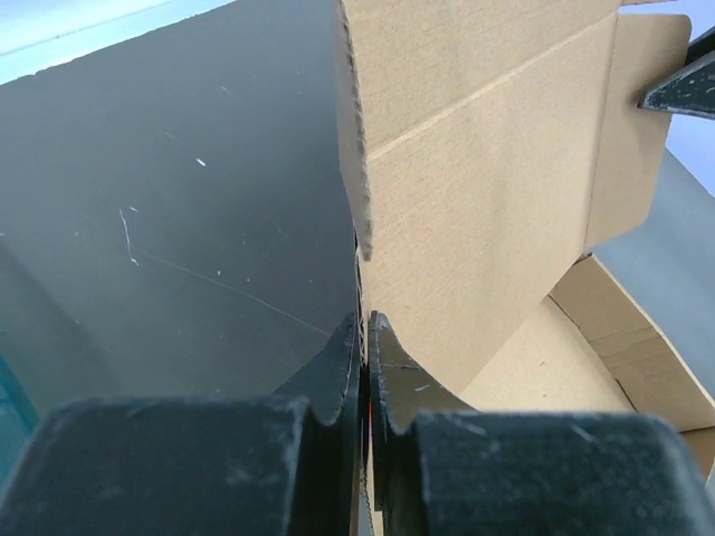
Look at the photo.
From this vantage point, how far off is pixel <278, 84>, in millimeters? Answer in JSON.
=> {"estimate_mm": 389}
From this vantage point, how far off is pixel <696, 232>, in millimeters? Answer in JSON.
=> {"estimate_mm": 574}
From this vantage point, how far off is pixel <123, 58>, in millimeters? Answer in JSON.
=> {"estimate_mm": 338}
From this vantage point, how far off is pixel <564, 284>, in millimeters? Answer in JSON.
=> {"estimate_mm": 398}
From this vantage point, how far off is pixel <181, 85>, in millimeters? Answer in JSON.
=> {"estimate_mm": 350}
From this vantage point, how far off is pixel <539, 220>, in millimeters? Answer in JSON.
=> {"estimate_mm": 276}
